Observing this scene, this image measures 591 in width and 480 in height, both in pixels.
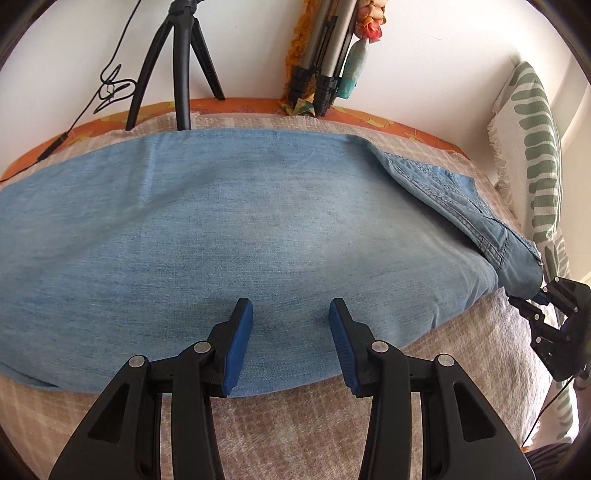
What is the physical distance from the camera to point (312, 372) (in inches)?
4.09

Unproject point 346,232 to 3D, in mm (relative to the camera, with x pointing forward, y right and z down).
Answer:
(166, 42, -8)

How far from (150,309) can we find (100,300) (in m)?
0.038

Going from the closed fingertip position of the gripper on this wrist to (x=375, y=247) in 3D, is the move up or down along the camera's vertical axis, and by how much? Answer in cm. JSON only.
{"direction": "up", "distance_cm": 3.1}

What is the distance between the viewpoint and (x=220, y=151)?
0.193 meters

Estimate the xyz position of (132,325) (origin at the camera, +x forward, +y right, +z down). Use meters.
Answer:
(0.097, -0.088, 0.045)

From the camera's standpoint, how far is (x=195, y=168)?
0.175 meters

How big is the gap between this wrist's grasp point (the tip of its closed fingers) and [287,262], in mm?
25

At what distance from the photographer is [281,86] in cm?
30.5

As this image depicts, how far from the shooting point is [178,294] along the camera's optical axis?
11.4cm

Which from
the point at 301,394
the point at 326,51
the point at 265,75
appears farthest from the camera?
the point at 265,75

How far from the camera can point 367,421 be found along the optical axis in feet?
0.326

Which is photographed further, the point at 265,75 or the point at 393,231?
the point at 265,75

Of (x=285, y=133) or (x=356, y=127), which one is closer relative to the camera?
(x=285, y=133)

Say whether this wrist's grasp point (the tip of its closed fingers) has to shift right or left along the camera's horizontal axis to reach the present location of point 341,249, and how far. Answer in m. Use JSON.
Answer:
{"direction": "right", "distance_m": 0.035}

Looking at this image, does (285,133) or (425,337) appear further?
(285,133)

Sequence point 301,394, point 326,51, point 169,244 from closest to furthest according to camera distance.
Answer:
point 301,394 → point 169,244 → point 326,51

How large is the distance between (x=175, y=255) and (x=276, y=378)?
0.302 ft

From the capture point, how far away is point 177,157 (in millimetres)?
178

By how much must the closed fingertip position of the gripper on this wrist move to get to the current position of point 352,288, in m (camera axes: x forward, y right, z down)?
(0.005, 0.039, -0.007)

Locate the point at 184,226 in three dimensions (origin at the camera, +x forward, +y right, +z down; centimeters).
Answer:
(14.1, -7.1, -1.2)

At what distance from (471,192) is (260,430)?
16.24 inches

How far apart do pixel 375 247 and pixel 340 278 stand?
4.4 centimetres

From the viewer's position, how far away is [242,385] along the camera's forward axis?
9.2 cm

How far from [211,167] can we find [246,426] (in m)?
0.190

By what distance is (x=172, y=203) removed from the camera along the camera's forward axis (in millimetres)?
150

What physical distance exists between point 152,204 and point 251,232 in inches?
3.18
